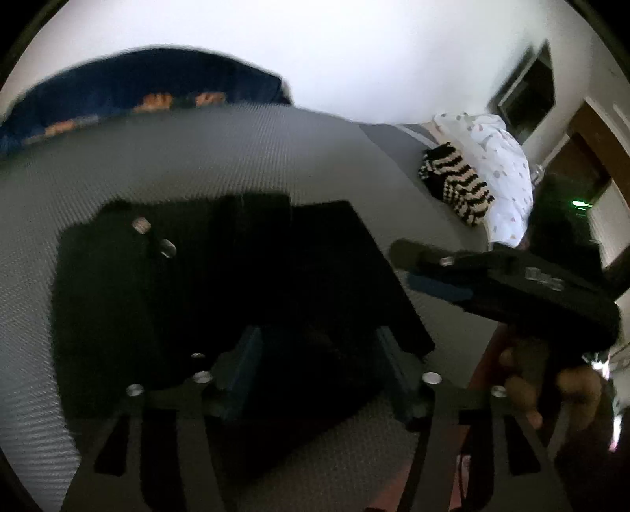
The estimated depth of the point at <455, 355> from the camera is 0.262 meters.
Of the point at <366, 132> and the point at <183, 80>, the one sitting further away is the point at <366, 132>.
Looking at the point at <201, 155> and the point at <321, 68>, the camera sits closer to the point at <201, 155>.
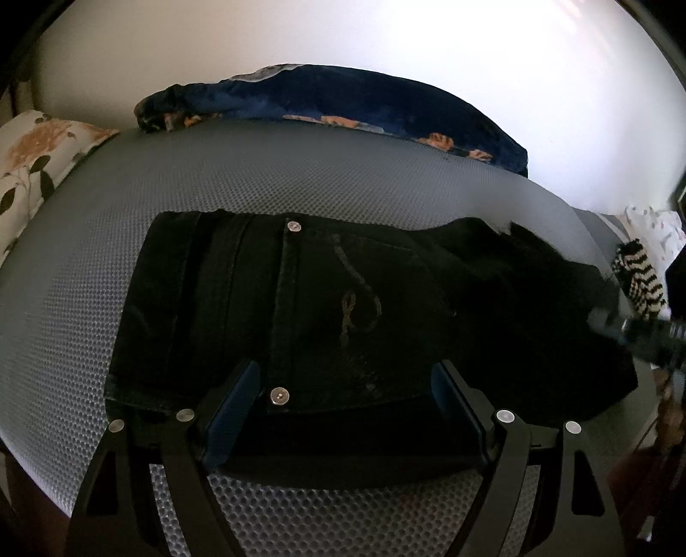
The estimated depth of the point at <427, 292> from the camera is 0.182 meters.
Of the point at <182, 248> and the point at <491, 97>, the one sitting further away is the point at <491, 97>.
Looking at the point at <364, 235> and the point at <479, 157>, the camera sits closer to the point at <364, 235>.
